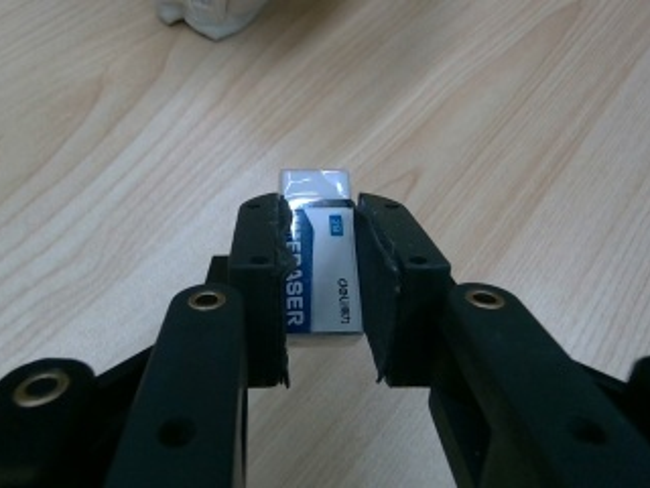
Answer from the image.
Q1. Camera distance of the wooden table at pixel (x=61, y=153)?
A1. approximately 162 mm

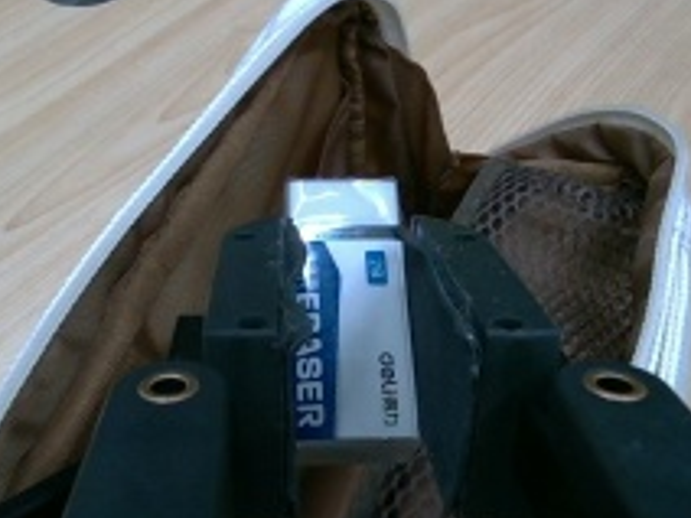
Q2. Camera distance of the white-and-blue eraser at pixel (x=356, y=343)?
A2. approximately 110 mm

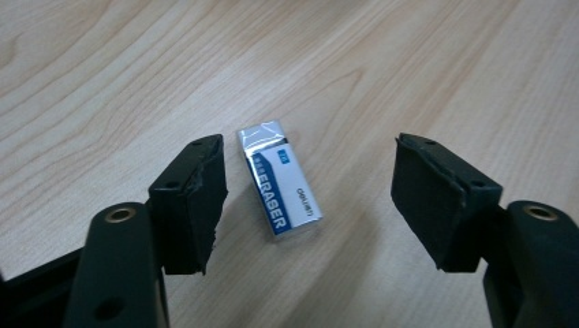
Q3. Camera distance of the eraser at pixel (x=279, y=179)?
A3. approximately 106 mm

